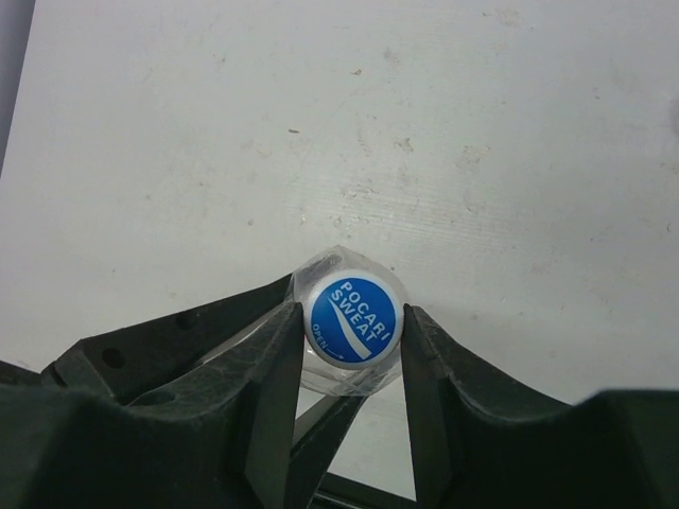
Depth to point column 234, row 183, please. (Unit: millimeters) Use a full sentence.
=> Along the camera's viewing axis, point column 234, row 183 is 523 millimeters out.
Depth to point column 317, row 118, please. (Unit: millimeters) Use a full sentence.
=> Along the camera's viewing axis, point column 317, row 118 is 499 millimeters out.
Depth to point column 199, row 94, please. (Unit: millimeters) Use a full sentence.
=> Along the camera's viewing axis, point column 199, row 94 is 538 millimeters out.
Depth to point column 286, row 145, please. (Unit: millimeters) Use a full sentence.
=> Along the camera's viewing axis, point column 286, row 145 is 507 millimeters out.
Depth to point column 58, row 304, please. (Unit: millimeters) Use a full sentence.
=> Along the camera's viewing axis, point column 58, row 304 is 583 millimeters out.
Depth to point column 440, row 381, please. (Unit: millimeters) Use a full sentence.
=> Along the camera's viewing axis, point column 440, row 381 is 82 millimeters out.
